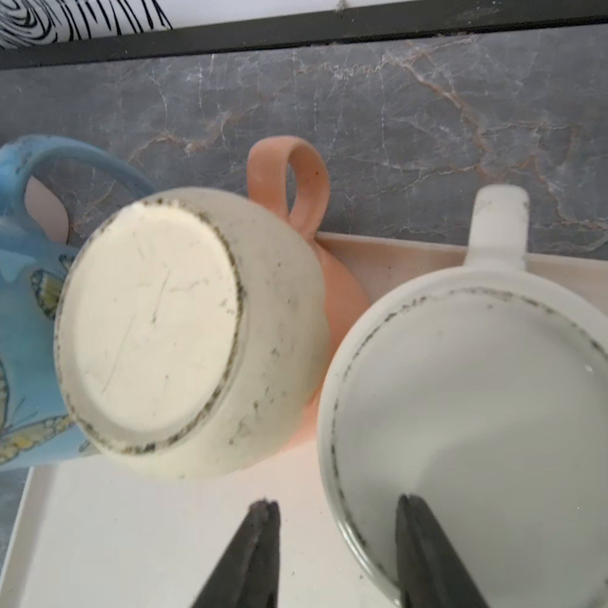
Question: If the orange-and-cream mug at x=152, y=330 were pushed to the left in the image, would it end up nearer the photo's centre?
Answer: No.

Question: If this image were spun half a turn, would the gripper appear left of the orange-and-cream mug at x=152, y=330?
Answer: Yes.

